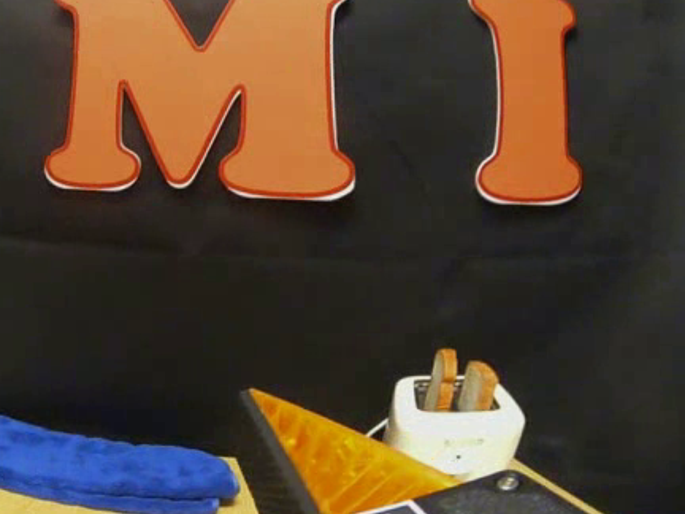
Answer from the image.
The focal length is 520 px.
viewer distance to the spot at pixel x=355, y=475 - 12 cm.
Euclidean the spot at pixel x=444, y=30–the spot at pixel x=398, y=378 - 47 cm.
proximity winner the spot at pixel x=398, y=378 vs the spot at pixel x=260, y=108 - The spot at pixel x=260, y=108.
real distance the spot at pixel x=398, y=494 to the spot at pixel x=260, y=108 - 51 cm.
camera depth of the spot at pixel x=444, y=30 - 57 cm.
range to the spot at pixel x=398, y=494 - 11 cm.
the spot at pixel x=290, y=91 depth (from camera) - 55 cm.
